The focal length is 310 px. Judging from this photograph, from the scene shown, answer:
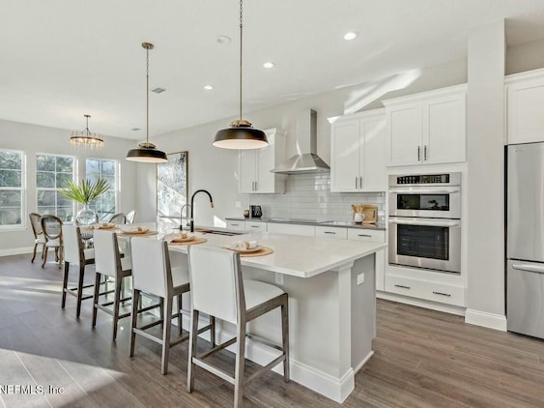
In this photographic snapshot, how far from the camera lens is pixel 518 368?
89.0 inches

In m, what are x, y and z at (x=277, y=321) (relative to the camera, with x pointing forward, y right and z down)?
(2.22, 0.04, 0.84)

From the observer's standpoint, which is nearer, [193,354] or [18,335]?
[193,354]

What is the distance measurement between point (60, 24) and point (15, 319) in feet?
9.54

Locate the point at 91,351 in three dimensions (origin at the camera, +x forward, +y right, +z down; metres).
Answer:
(2.50, -1.46, 1.19)

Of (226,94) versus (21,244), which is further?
(21,244)

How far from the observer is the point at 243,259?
1.89 m

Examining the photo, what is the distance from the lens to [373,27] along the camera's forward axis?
2.95 metres

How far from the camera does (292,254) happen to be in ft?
6.66

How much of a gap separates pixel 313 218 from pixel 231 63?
8.23ft

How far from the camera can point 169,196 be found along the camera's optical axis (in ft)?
24.1

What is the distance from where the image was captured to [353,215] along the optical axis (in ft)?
14.6

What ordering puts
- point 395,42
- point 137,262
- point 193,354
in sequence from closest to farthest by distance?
1. point 193,354
2. point 137,262
3. point 395,42

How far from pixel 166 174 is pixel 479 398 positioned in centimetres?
695

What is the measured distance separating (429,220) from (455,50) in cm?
189

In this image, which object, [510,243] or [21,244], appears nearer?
[510,243]

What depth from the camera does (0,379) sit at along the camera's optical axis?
2.11 m

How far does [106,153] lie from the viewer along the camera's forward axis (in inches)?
306

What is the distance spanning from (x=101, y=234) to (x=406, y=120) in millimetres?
3415

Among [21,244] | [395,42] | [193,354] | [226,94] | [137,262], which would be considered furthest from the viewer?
[21,244]

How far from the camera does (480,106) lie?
117 inches

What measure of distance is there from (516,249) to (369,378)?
1.85m

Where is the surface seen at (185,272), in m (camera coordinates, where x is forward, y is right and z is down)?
(2.56, -0.72, 0.56)
